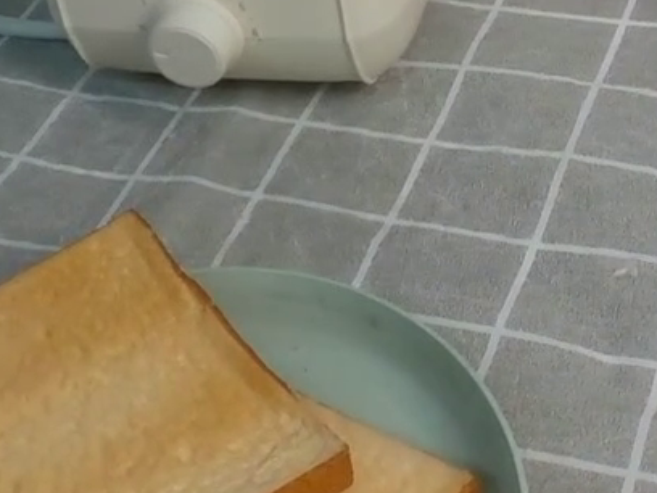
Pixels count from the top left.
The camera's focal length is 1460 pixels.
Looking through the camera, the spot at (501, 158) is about 19.4 inches away.
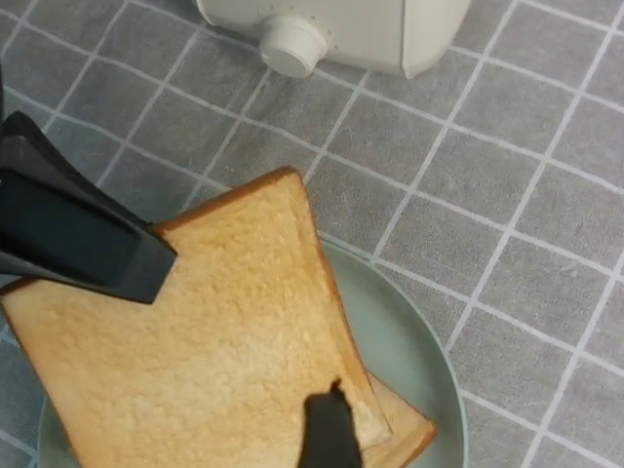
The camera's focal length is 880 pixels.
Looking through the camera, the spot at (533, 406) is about 15.6 inches away.
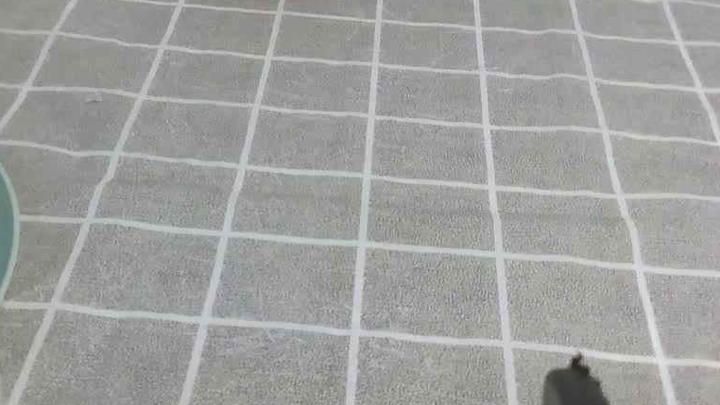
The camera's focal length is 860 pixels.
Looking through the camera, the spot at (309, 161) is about 13.2 inches away.
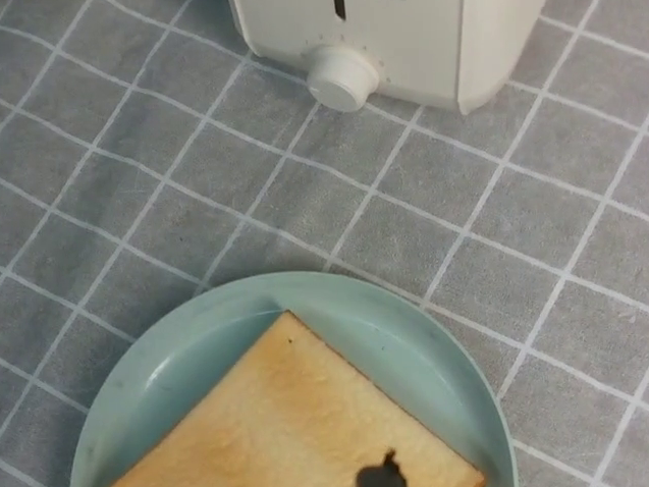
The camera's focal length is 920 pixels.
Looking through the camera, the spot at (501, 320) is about 16.4 inches away.
